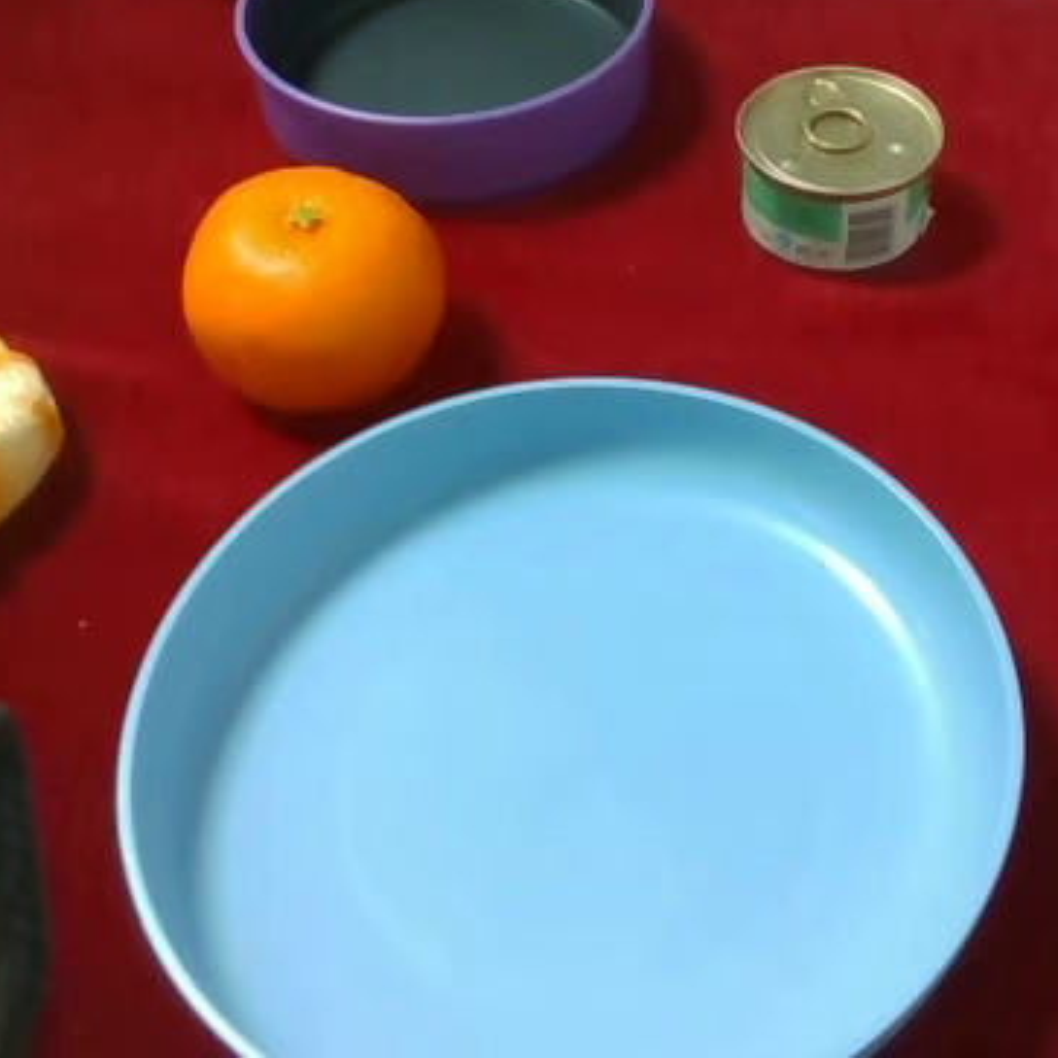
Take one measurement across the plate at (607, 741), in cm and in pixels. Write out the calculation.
Real size ≈ 19.3 cm
Opposite edges: (126, 718), (1024, 718)
Size in the image = 1024 - 126 = 898 px
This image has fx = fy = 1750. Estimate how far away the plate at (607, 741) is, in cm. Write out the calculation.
Distance = focal length × real size / size in the image = 1750 × 19.3 / 898 = 37.6 cm
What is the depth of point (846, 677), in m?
0.413
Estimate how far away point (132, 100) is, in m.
0.612
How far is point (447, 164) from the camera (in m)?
0.544
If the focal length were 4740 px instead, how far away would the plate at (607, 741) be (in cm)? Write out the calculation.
Distance = focal length × real size / size in the image = 4740 × 19.3 / 898 = 101.9 cm
